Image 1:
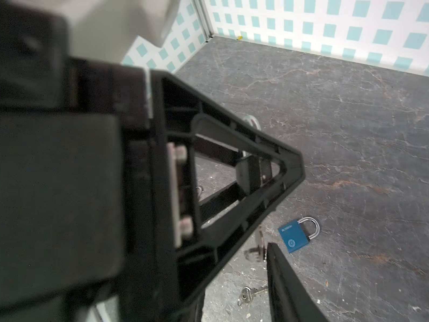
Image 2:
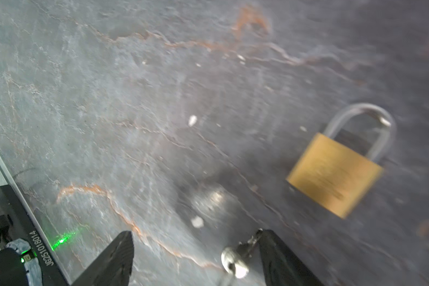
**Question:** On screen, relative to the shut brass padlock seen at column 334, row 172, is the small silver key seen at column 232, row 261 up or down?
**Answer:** down

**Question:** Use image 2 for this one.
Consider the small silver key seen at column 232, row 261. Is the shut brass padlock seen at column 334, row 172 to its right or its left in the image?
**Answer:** right

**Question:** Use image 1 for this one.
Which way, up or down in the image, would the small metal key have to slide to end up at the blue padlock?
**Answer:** up

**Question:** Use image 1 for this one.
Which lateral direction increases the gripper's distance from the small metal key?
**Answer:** left

